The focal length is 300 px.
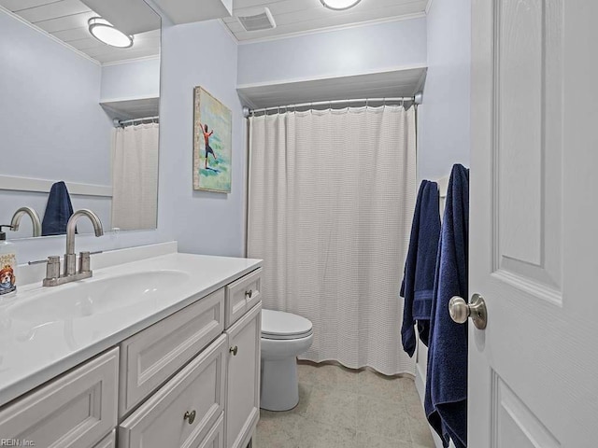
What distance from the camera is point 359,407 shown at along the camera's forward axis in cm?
171

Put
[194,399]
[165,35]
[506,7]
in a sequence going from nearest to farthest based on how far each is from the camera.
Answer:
[506,7], [194,399], [165,35]

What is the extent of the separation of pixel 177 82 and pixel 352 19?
48.3 inches

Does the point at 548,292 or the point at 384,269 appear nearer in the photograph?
the point at 548,292

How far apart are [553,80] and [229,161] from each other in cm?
187

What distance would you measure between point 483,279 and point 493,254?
7 cm

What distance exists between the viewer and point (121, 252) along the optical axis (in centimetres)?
121

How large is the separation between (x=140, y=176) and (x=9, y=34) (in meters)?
0.59

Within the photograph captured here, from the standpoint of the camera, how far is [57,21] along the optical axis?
3.22ft

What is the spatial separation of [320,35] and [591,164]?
2.12 meters

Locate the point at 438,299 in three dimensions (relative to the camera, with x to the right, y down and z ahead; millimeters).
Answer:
(418, 225, 890)

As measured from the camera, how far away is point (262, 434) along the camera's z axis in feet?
4.90

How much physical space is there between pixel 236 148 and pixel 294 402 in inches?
68.6

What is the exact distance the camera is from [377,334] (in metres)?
2.08

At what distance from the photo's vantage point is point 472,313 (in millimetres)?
644

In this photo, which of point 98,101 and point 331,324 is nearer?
point 98,101

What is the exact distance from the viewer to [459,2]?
122cm

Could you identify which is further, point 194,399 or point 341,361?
point 341,361

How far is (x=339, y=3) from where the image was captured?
5.74 ft

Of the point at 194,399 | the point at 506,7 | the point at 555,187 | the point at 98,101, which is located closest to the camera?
the point at 555,187

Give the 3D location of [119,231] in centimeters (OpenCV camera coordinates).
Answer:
(-74, 3, 122)

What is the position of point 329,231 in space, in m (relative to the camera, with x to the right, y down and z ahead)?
(0.22, 0.06, 2.19)

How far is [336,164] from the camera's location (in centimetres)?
218
